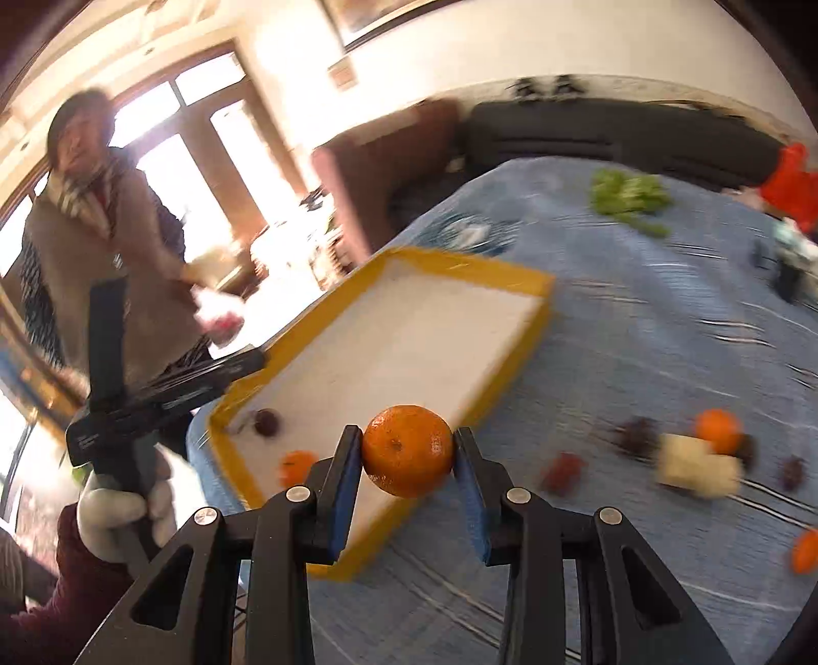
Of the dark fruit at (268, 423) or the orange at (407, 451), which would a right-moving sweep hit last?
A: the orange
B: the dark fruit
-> A
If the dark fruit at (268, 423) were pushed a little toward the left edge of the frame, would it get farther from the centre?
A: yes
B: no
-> A
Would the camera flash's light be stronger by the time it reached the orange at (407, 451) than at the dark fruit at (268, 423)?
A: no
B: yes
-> B
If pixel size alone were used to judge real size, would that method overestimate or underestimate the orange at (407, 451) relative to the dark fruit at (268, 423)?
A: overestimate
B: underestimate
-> A
